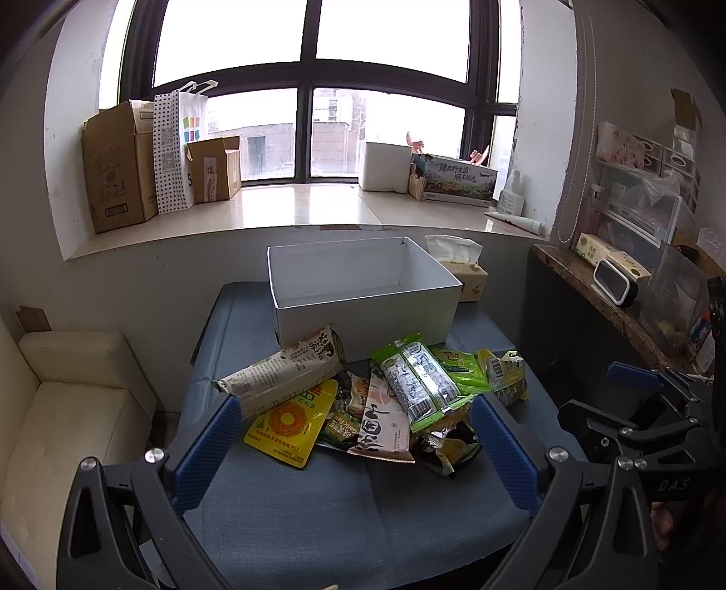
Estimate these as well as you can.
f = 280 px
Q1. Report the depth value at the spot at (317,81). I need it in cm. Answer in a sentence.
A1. Seen from the camera, the spot at (317,81) lies at a depth of 77.0 cm.

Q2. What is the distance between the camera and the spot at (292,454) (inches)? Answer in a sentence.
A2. The spot at (292,454) sits 11.7 in from the camera.

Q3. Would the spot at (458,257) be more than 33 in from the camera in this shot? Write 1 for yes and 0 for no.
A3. 0

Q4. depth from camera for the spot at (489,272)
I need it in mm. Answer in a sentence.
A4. The estimated depth of the spot at (489,272) from the camera is 735 mm.

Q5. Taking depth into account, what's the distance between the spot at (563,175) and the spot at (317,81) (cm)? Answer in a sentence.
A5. Measured point to point, the spot at (563,175) and the spot at (317,81) are 91.2 cm apart.

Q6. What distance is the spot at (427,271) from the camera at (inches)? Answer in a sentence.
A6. Relative to the camera, the spot at (427,271) sits at a depth of 20.3 in.

